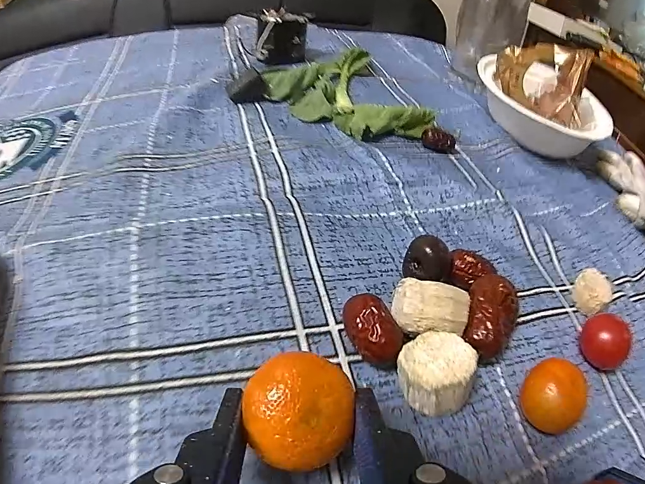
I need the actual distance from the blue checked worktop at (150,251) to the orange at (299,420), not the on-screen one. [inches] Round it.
5
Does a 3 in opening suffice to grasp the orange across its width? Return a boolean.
True
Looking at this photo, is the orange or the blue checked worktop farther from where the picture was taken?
blue checked worktop
